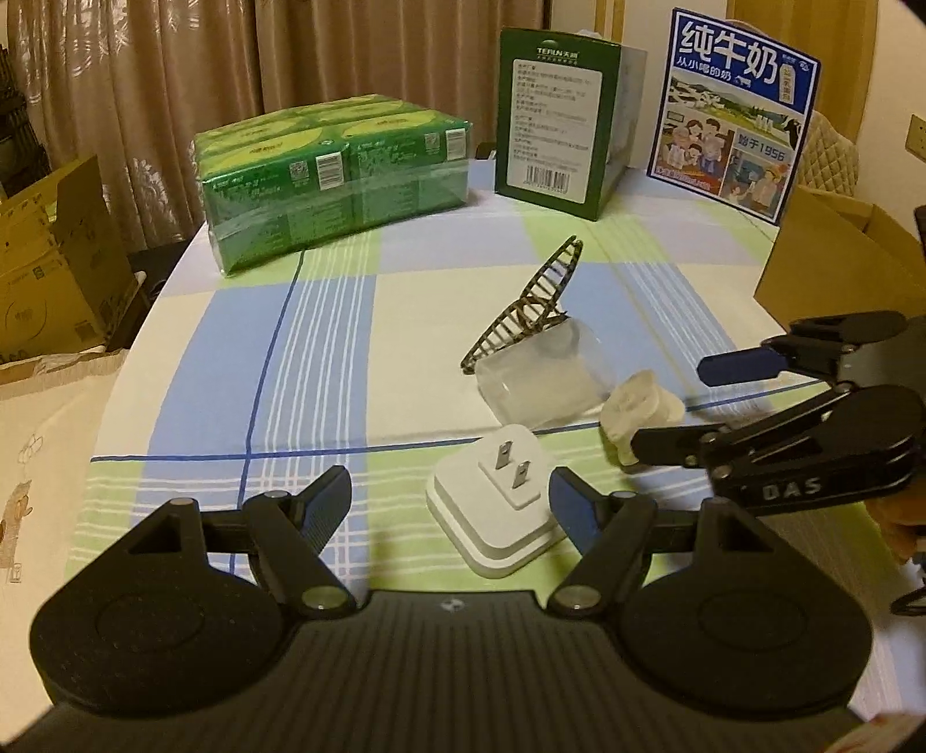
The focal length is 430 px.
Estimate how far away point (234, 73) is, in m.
0.972
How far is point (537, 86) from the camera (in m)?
0.366
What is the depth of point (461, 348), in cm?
29.5
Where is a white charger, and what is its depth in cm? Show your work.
Pixel: (487, 492)
Edge pixels: (447, 535), (551, 468)
Size in the image = sqrt((551 - 447)^2 + (535 - 468)^2) = 124 px
True size: about 5.8 cm
Depth = focal length * true size / size in the image = 430 * 5.8 / 124 = 20.1 cm
